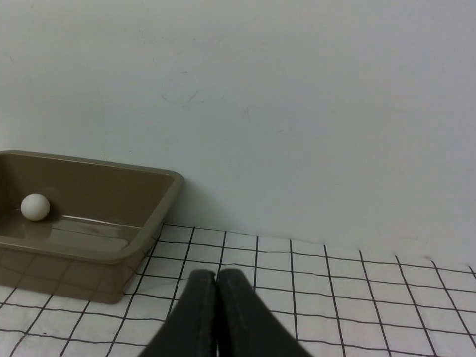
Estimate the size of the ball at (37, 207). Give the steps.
Physical size ≈ 4.1 cm
Edge pixels: (21, 207), (49, 207)
Size in the image = 49 - 21 = 28 px
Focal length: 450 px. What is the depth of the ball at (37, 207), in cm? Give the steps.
Distance = focal length * physical size / size in the image = 450 * 4.1 / 28 = 65.9 cm
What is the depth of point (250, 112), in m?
0.597
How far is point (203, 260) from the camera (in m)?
0.619
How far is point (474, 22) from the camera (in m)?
0.495
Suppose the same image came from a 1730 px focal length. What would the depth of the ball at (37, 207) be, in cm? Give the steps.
Distance = focal length * physical size / size in the image = 1730 * 4.1 / 28 = 253.3 cm
